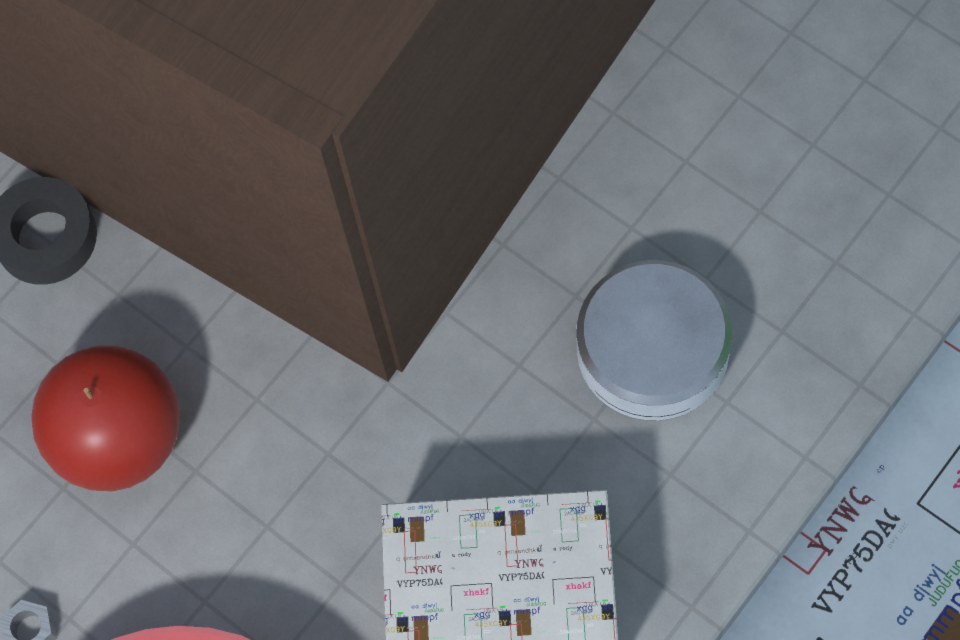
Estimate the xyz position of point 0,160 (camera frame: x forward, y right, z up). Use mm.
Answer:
(1213, -284, 95)

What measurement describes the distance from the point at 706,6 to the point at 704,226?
144 millimetres

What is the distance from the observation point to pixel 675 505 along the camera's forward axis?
111.5 cm

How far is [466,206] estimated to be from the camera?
109.5cm

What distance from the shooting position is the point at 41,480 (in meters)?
1.140

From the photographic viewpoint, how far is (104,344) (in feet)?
3.829

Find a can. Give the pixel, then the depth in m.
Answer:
(653,340), 1.113 m

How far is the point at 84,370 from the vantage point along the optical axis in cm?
108.6

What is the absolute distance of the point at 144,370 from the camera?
109.5cm

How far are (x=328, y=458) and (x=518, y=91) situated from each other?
23.2 cm

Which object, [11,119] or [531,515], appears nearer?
[531,515]

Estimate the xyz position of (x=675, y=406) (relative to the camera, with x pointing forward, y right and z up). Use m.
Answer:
(1.110, 0.106, -0.047)

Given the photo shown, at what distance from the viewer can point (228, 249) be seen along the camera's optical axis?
110.2 cm

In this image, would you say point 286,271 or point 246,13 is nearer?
point 246,13

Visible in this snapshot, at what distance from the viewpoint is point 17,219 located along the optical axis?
1.186 meters

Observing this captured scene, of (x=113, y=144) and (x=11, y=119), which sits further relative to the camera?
(x=11, y=119)

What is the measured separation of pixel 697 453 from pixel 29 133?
410 mm

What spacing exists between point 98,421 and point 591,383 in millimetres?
267
